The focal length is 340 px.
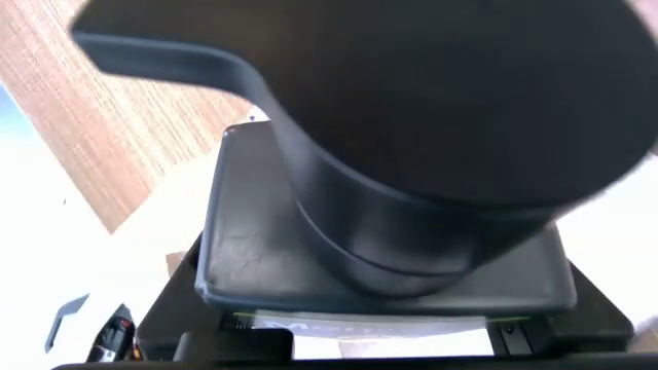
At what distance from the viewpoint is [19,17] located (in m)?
0.288

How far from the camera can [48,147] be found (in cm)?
29.5

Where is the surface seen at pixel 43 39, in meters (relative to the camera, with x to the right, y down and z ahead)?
(-0.246, -0.125, 0.288)

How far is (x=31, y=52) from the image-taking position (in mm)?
289

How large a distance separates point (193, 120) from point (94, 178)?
0.342 ft

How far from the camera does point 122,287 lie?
0.701 ft

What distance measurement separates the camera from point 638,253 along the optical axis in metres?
0.287

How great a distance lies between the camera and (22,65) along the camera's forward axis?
28.9 centimetres

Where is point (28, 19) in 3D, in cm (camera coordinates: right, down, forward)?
(-25.8, -14.2, 28.8)

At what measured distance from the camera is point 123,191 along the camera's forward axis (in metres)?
0.295

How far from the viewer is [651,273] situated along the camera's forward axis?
288 mm

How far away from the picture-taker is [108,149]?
293mm

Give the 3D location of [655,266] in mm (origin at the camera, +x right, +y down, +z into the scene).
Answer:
(284, 72, 288)
